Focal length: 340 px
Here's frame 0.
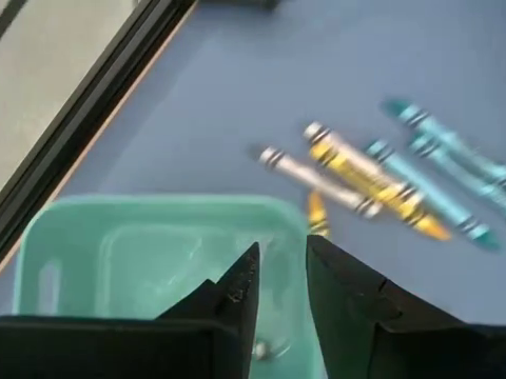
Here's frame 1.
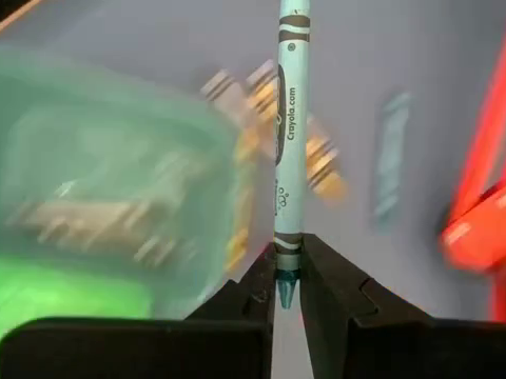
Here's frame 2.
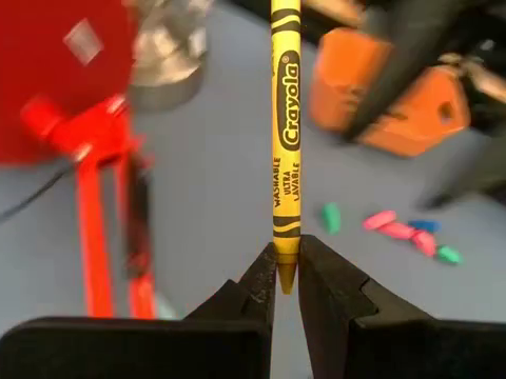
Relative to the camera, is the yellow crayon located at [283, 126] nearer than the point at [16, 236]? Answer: yes
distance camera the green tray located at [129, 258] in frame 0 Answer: 0.225 m
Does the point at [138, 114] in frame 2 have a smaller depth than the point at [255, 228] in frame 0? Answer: no
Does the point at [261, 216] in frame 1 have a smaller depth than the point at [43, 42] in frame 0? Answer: yes
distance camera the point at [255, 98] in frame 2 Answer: 0.362 m
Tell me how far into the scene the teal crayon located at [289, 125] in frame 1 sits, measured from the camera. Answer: 0.095 m
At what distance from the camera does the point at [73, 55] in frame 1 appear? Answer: 0.216 m
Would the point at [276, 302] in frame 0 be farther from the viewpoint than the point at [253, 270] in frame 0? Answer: yes
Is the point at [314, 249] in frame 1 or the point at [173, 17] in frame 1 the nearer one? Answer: the point at [314, 249] in frame 1
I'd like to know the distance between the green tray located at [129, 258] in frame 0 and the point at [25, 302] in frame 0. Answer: 0.064 m
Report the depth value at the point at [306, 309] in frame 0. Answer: 0.203 m
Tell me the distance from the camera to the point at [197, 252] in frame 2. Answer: 0.249 m
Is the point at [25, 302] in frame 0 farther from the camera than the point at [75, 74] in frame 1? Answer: no
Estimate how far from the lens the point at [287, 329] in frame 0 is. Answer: 0.204 m
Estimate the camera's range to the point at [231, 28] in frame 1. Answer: 0.229 m
